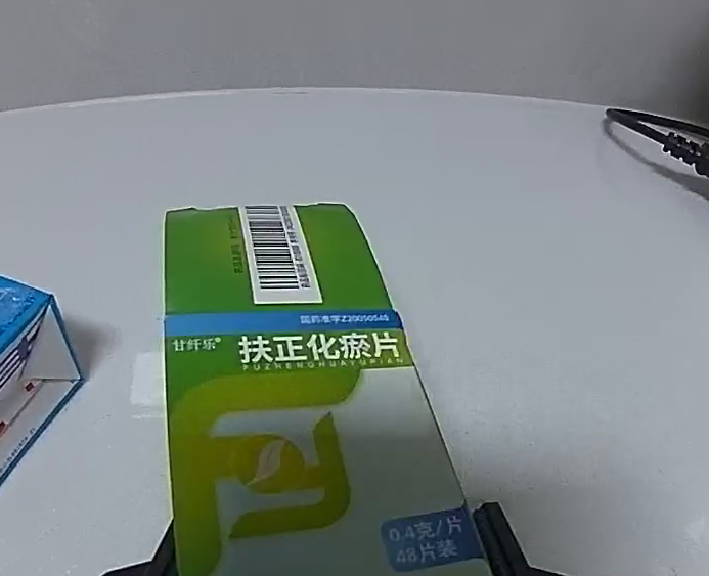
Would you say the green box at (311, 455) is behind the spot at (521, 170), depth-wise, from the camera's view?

no

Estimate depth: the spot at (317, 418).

about 10.7 centimeters

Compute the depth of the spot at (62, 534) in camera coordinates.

about 16.6 centimeters

